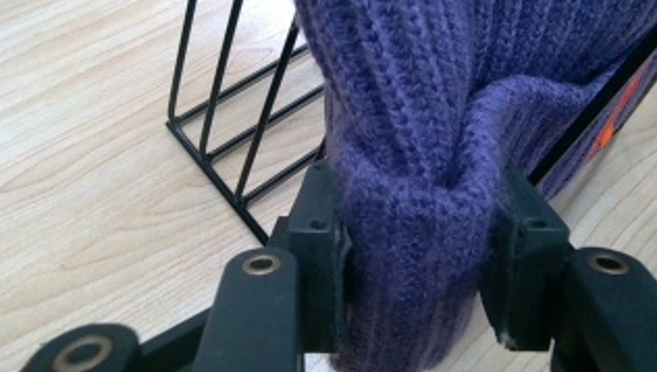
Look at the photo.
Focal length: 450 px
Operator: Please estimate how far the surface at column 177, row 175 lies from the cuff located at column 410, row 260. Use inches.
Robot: ~7.0in.
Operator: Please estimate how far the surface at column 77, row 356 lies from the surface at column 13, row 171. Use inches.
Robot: ~8.6in.
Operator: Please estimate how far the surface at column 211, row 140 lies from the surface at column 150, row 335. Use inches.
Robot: ~3.9in.
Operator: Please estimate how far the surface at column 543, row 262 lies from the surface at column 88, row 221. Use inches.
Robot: ~8.2in.
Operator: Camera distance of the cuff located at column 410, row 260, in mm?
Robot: ~76mm.
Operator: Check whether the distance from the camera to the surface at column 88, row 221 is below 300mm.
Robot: Yes.
